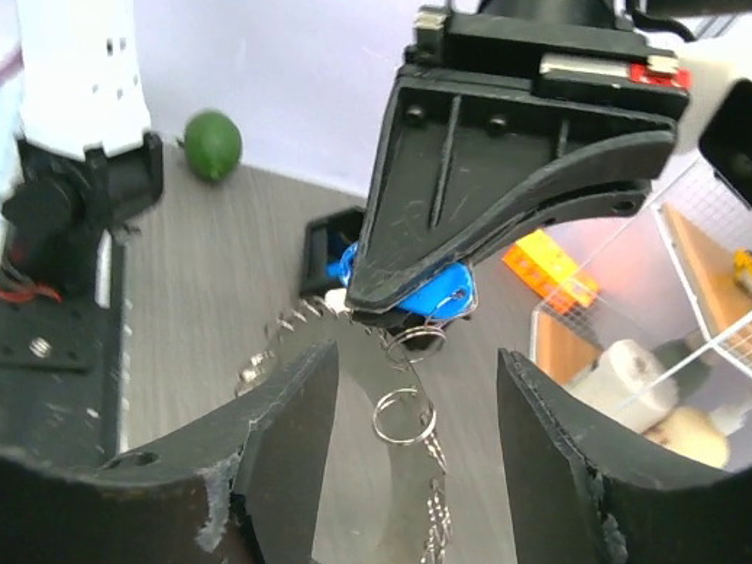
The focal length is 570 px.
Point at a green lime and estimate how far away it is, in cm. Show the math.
Location: (212, 144)
Opposite edges: (212, 110), (212, 180)
Size in the image = 180 - 110 = 70 px
Real size: about 8.0 cm
Distance from the camera = focal length * real size / size in the image = 570 * 8.0 / 70 = 65.1 cm
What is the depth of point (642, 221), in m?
0.924
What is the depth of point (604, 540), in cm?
6.1
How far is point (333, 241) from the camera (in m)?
0.670
